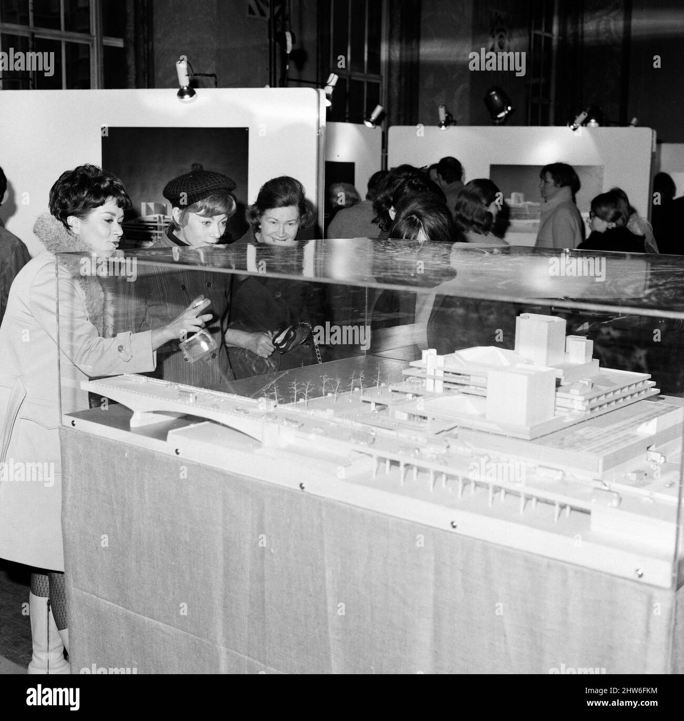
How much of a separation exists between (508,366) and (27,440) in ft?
5.17

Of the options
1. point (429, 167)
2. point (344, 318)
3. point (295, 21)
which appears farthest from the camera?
point (295, 21)

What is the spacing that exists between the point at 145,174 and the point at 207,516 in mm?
3805

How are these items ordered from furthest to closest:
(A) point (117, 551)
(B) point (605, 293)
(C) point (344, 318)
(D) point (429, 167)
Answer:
(D) point (429, 167) > (C) point (344, 318) > (A) point (117, 551) > (B) point (605, 293)

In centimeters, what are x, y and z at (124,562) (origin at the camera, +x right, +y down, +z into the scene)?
(-61, 56, 266)

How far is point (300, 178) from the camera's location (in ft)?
17.1

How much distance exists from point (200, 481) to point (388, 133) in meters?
10.4

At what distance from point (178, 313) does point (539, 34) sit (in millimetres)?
14514

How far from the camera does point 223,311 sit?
113 inches

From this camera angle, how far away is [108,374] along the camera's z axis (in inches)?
107

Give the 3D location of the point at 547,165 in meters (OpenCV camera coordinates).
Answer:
(1.75, -1.66, 8.15)

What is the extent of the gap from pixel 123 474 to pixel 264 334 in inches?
27.2

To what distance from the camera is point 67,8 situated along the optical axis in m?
9.31

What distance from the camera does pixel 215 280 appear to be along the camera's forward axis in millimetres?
2740

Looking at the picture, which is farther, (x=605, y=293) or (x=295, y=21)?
(x=295, y=21)

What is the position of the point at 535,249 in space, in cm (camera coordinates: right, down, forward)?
(63, -36, 312)

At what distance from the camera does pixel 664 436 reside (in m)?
2.14

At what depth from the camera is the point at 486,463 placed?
1987mm

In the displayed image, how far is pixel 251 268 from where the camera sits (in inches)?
92.9

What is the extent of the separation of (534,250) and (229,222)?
2.63 metres

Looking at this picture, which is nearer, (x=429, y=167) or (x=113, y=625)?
(x=113, y=625)

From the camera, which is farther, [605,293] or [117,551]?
[117,551]

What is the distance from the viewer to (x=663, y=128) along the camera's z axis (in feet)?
50.9
